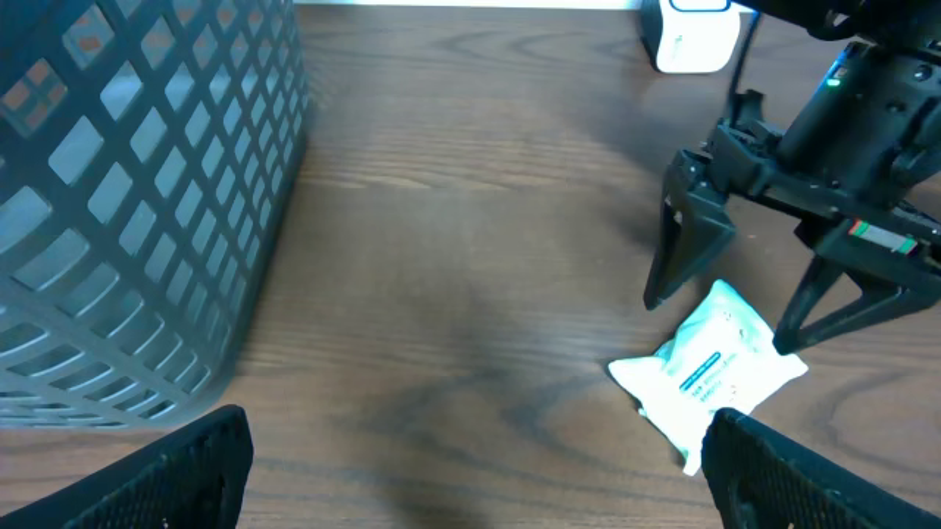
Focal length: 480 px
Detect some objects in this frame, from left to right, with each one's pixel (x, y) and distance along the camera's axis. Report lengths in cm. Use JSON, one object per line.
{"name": "gray plastic basket", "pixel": [152, 150], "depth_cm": 21.4}
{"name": "white plastic device", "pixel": [678, 36], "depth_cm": 52.6}
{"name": "white plastic packet", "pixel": [724, 354], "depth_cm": 32.9}

